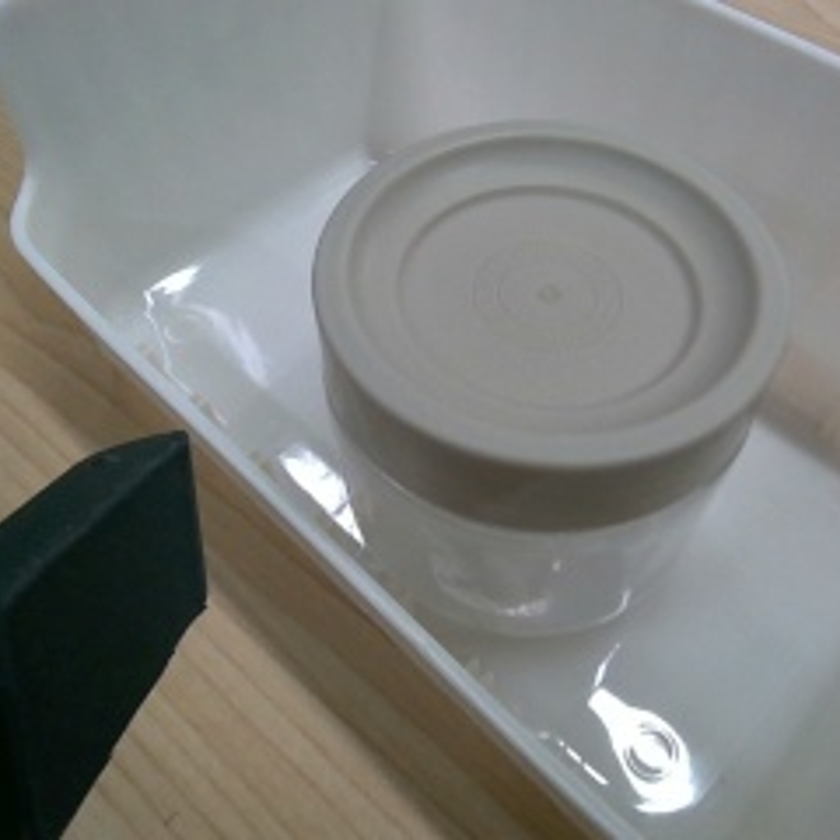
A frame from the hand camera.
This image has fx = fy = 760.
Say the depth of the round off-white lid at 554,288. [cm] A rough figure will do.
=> 13 centimetres
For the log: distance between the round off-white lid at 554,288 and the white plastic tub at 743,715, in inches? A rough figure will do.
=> 4 inches
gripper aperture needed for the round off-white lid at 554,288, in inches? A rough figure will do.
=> 3 inches
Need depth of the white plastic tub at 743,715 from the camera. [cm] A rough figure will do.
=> 17 centimetres
